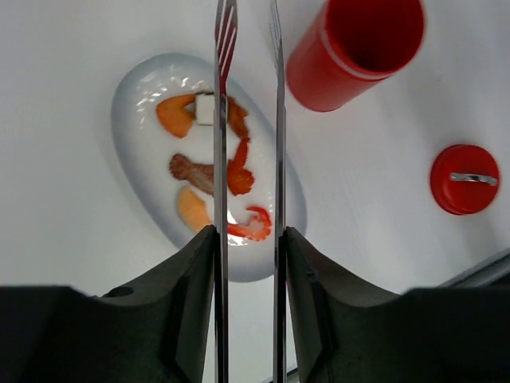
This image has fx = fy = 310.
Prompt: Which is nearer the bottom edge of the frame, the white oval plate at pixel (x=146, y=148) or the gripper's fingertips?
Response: the gripper's fingertips

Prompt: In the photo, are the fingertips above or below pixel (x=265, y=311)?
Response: above

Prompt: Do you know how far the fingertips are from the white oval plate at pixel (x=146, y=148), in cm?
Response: 30.1 centimetres

